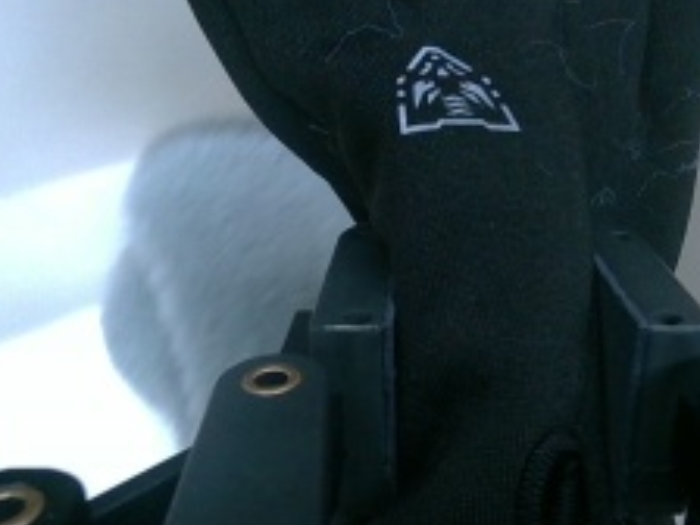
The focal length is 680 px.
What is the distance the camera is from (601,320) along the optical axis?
8.9cm

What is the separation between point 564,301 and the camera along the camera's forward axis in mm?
86

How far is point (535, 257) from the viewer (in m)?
0.09

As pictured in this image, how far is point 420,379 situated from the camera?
87mm

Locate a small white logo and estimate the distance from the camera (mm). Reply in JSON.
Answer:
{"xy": [454, 89], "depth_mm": 97}

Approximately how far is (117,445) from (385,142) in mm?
189

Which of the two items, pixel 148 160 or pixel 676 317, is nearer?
pixel 676 317

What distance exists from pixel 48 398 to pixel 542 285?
216 mm

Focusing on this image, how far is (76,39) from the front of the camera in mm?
236

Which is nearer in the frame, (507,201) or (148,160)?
(507,201)

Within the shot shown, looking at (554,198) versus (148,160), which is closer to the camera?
(554,198)

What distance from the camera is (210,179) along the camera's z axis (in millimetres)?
285

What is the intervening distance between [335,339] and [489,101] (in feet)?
0.13

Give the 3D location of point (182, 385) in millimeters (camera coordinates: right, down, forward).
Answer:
(-60, 45, 255)

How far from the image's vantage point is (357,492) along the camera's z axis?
8.7 cm

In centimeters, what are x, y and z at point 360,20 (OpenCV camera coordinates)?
(0.2, -3.6, 10.3)

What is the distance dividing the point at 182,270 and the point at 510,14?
0.20 m

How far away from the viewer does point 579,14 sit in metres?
0.11
